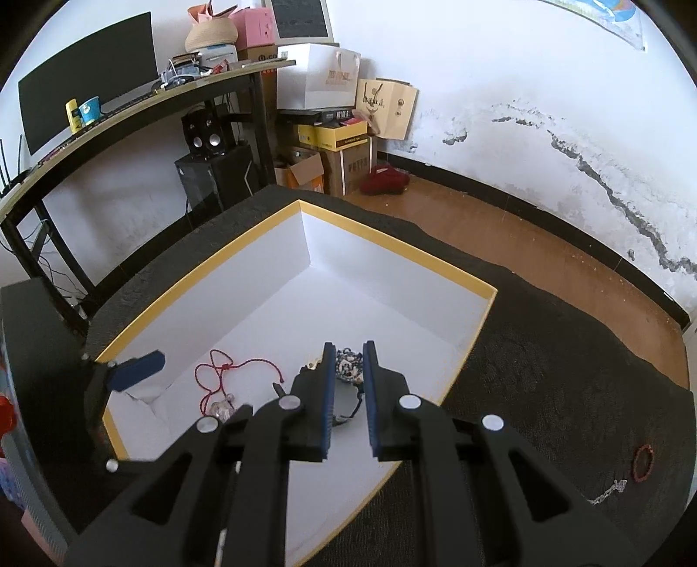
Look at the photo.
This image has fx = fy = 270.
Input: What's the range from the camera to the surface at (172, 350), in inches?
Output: 9.4 in
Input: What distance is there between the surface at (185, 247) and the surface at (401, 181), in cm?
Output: 119.7 cm
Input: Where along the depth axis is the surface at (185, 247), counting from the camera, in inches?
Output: 16.9 in
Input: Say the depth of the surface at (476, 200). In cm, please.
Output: 135.0 cm
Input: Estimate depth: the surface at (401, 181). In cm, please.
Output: 134.7 cm
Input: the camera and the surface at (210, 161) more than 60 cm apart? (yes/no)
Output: yes
